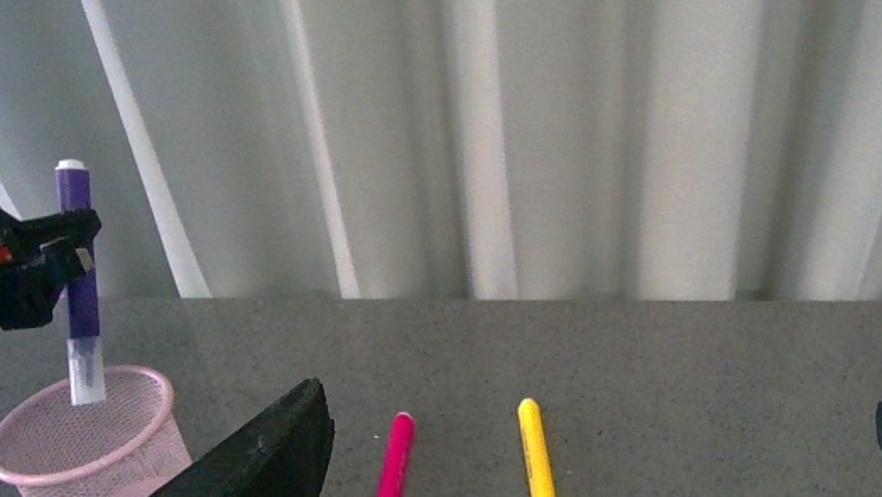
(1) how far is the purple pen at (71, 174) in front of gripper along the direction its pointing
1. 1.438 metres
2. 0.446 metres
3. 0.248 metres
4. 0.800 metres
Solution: 3. 0.248 metres
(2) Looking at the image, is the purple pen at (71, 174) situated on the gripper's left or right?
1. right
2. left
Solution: 2. left
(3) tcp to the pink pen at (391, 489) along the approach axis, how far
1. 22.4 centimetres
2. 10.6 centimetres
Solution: 1. 22.4 centimetres
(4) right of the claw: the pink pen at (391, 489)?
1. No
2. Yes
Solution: 1. No
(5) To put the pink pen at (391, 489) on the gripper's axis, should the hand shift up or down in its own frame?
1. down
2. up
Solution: 1. down
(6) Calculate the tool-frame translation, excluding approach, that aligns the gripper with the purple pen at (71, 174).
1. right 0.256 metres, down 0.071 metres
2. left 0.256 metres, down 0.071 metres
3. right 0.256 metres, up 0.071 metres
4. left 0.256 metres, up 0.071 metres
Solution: 2. left 0.256 metres, down 0.071 metres
